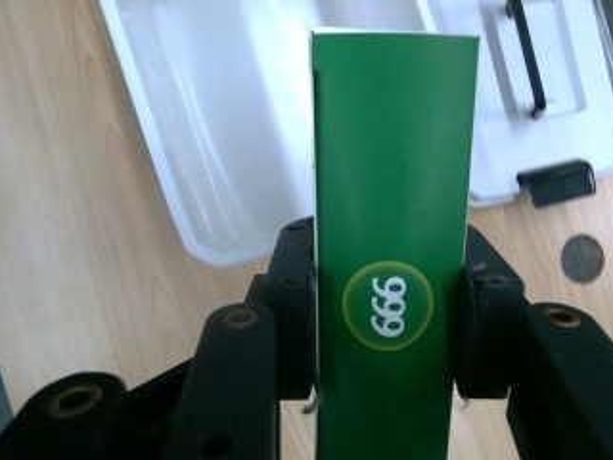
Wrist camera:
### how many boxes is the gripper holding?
just one

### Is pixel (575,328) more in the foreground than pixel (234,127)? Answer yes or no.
yes

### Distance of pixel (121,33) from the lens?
roughly 231 mm

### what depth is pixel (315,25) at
roughly 363 mm

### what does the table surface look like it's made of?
It looks like light wood or a wood-effect laminate.

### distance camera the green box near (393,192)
roughly 77 mm

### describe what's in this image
A black gripper holds a tall green box with a 999 logo over a light wood-look table, with an empty white plastic tub and a white lid-like piece with a black handle behind it.

